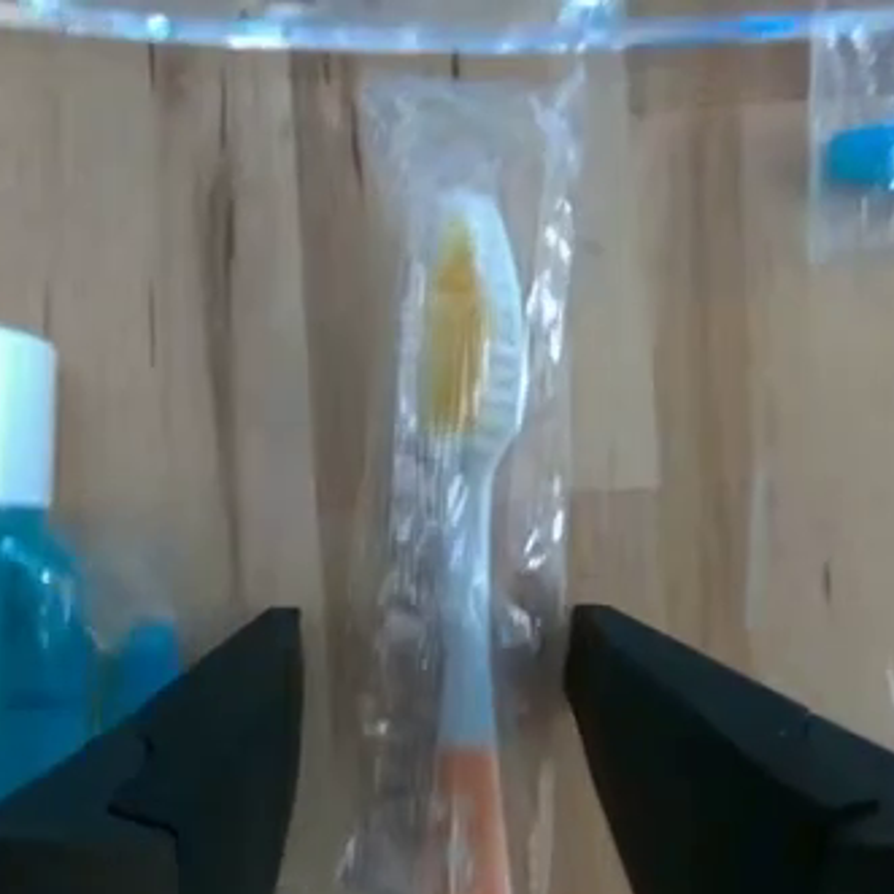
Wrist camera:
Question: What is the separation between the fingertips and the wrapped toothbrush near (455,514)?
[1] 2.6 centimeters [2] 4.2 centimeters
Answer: [1] 2.6 centimeters

